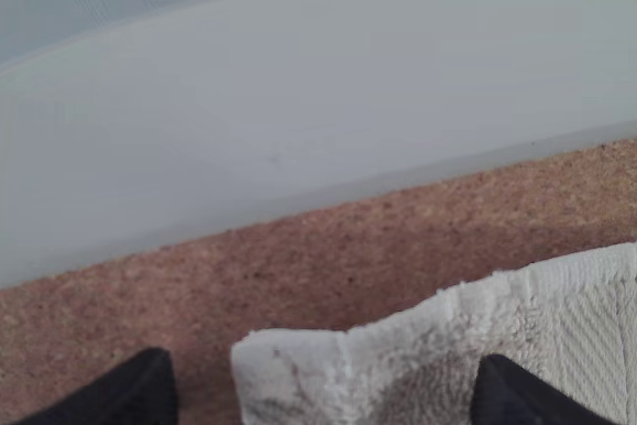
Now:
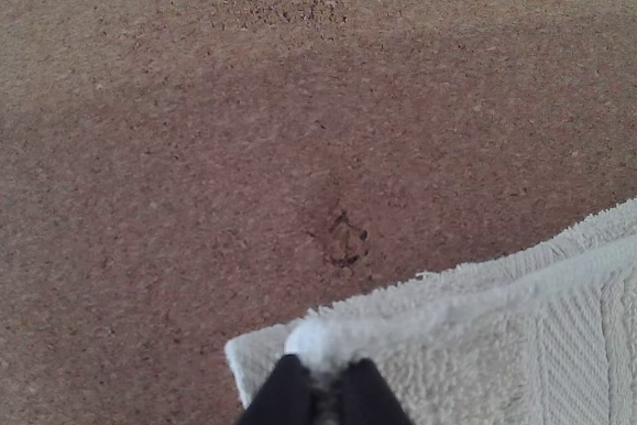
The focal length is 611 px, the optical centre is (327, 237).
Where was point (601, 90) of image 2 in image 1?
out of view
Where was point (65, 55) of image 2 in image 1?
out of view
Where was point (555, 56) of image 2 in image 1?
out of view
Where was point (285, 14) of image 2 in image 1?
out of view
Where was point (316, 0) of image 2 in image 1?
out of view
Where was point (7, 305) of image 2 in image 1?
out of view
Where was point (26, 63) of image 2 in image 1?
out of view
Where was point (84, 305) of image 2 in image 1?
out of view
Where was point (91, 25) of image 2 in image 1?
out of view
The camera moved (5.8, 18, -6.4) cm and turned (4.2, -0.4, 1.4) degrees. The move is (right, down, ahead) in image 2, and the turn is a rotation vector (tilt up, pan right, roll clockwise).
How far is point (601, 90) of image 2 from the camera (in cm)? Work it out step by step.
Same point in image 1: out of view, so can't triangulate
Estimated depth ≈ 17.0 cm
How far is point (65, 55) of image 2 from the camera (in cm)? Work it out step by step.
Same point in image 1: out of view, so can't triangulate
Estimated depth ≈ 15.7 cm
